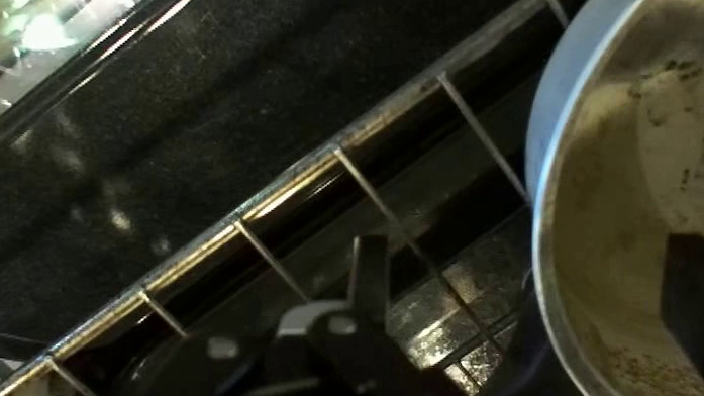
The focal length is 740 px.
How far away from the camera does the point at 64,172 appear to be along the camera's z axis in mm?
380

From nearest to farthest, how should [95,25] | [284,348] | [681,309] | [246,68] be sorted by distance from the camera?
[284,348]
[681,309]
[95,25]
[246,68]

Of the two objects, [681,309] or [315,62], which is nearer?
[681,309]

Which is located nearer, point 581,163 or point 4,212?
point 581,163

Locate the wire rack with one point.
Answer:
[288, 191]

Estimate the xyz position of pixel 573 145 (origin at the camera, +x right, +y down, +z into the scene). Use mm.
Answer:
(65, -15, 215)

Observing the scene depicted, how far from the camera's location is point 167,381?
109 millimetres

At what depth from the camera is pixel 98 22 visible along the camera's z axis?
0.334 metres

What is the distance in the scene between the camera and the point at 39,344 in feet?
1.747

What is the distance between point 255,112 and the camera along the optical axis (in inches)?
15.77

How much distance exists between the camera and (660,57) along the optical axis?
20.7 centimetres

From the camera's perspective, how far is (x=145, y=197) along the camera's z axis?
418mm

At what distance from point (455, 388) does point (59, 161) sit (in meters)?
0.319

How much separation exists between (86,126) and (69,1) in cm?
5.9

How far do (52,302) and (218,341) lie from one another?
381mm

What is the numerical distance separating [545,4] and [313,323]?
129mm

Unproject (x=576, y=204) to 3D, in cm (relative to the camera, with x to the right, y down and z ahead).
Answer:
(6.8, 0.2, 22.0)

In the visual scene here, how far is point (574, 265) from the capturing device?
0.222 m
